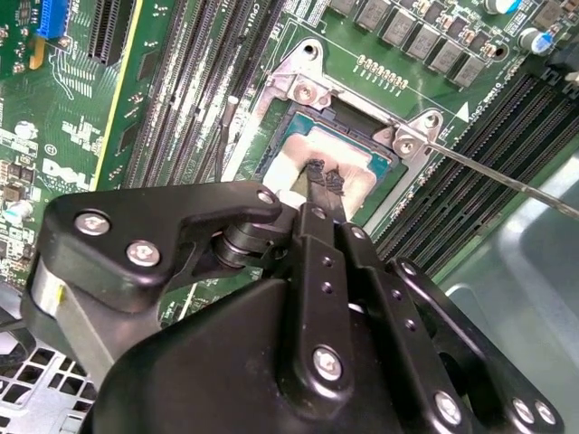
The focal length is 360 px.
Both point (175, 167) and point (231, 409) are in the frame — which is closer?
point (231, 409)

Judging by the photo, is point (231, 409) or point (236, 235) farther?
point (236, 235)

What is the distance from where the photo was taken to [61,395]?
9.17 inches

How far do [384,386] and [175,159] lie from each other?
0.122m

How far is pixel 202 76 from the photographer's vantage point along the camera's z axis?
0.447 ft

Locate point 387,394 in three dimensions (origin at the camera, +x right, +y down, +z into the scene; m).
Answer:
(0.020, 0.036, 0.071)

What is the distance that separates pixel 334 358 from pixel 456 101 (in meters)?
0.119

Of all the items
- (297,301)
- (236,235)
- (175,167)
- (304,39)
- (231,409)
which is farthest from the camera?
(175,167)

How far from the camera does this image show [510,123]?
0.143m

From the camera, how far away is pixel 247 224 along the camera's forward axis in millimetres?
106

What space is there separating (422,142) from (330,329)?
103 mm

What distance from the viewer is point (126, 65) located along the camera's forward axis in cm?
10.5

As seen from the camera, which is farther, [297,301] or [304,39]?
[304,39]

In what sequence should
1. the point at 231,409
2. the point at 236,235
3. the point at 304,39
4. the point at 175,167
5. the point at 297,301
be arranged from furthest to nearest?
1. the point at 175,167
2. the point at 304,39
3. the point at 236,235
4. the point at 297,301
5. the point at 231,409

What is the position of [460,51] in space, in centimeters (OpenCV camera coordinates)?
(6.0, -5.7, 12.5)

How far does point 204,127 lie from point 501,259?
0.147 meters

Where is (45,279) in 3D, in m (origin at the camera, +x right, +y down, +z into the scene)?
(-0.048, 0.013, 0.071)

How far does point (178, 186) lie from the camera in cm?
9.6

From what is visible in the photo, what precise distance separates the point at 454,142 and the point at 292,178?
0.229 feet

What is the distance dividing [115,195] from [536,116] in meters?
0.154

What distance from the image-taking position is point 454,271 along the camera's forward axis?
187 millimetres

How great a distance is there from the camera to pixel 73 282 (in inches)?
2.68

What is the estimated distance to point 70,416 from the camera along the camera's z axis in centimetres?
22.6
